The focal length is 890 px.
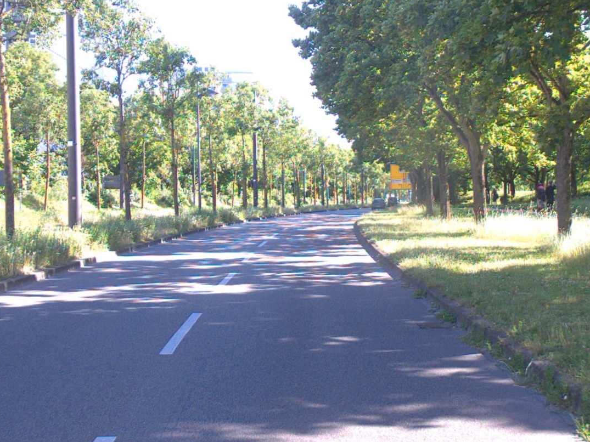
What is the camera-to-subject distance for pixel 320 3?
31464 millimetres

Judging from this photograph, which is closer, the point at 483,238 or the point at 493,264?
the point at 493,264

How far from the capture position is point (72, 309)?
1199cm

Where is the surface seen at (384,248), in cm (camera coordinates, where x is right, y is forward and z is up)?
(227, 2250, -67)

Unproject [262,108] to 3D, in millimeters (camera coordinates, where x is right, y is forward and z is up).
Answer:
(-2183, 58142, 7040)

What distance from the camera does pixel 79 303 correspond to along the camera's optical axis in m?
12.5

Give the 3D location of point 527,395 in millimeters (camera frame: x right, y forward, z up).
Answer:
(1819, 6979, -1297)

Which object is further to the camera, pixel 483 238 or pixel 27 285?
pixel 483 238

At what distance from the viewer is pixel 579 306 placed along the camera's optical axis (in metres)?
10.0

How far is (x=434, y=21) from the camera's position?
12449 millimetres

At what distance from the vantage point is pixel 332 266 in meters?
19.2

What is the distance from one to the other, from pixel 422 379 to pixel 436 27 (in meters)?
6.28

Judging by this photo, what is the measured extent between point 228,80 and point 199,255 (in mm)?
27285

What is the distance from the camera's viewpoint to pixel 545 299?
35.2 feet

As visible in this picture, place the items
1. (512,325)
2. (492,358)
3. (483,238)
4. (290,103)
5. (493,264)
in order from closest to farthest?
(492,358)
(512,325)
(493,264)
(483,238)
(290,103)

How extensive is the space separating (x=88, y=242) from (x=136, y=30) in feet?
28.8

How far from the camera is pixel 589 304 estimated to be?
396 inches

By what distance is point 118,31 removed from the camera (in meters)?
27.3

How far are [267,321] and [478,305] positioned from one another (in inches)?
103

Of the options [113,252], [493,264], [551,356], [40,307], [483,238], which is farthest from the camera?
[483,238]

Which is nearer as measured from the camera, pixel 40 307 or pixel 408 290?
pixel 40 307

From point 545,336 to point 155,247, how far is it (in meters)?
18.9

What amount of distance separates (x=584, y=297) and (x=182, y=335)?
488 cm
